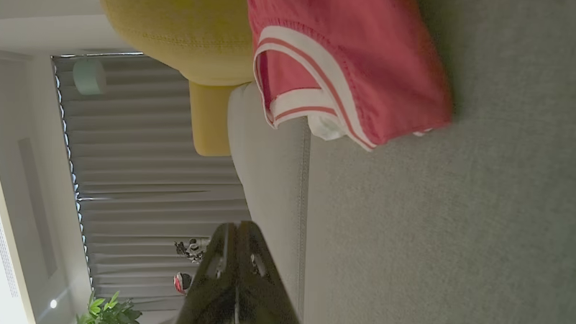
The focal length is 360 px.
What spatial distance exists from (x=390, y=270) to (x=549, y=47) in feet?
0.480

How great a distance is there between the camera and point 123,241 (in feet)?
12.714

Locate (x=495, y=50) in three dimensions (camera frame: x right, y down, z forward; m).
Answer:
(0.083, -0.045, 0.162)

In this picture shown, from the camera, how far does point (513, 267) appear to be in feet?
0.496

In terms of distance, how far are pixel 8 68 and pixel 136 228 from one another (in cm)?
203.9

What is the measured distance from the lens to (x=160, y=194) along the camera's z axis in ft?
12.742

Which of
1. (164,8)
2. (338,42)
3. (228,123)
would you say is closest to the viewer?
(338,42)

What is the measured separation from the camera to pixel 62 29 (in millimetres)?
2066

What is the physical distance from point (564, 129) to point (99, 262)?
4559 mm

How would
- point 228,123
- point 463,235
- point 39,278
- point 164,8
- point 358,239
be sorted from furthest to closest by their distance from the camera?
point 39,278
point 228,123
point 164,8
point 358,239
point 463,235

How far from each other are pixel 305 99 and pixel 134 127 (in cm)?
382.3

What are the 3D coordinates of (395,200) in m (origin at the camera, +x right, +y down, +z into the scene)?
(0.065, 0.024, 0.228)

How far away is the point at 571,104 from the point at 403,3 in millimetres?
84

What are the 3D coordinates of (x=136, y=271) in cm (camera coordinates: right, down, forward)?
(-182.3, 130.7, 395.3)

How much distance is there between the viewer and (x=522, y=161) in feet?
0.490

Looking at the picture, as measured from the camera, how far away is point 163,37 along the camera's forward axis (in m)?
0.549

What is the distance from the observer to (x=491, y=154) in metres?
0.163

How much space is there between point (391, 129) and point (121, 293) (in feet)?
15.103

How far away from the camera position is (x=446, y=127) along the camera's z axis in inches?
7.40

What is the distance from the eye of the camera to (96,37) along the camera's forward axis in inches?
95.92

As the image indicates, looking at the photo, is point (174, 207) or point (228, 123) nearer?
point (228, 123)

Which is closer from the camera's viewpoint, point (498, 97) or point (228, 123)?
point (498, 97)

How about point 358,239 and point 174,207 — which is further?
point 174,207
